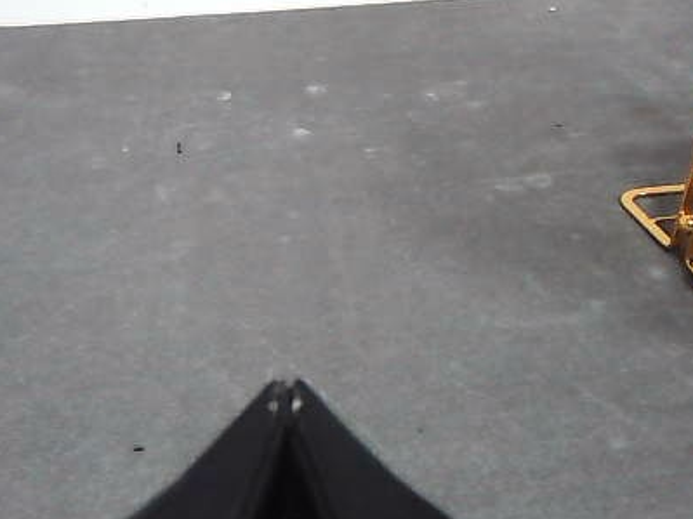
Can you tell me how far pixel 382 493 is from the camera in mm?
92

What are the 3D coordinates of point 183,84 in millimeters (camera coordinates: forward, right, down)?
(573, -120, -130)

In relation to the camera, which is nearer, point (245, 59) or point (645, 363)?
point (645, 363)

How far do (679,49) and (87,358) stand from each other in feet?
1.61

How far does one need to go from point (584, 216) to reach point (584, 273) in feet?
0.17

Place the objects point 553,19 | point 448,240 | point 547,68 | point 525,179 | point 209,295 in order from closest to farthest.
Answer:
point 209,295, point 448,240, point 525,179, point 547,68, point 553,19

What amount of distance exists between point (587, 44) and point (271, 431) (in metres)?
0.58

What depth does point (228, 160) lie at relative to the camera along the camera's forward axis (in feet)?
1.54

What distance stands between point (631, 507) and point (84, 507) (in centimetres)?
17.9

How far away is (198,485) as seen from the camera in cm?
9.3

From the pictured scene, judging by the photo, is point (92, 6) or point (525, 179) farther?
point (92, 6)

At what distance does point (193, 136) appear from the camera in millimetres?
498

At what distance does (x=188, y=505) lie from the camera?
8.8cm

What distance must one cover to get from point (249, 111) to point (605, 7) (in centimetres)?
34.6

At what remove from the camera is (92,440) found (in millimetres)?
286

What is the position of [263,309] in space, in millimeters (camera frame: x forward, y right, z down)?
(349, -37, 22)

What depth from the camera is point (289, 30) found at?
667 millimetres

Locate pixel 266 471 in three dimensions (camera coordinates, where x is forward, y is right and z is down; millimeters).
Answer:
(102, -10, 27)

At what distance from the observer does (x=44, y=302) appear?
1.159 feet

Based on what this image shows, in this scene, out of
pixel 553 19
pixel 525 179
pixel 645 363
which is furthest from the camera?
pixel 553 19

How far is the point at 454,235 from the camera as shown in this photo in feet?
1.31

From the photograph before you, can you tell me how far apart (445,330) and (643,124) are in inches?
9.49
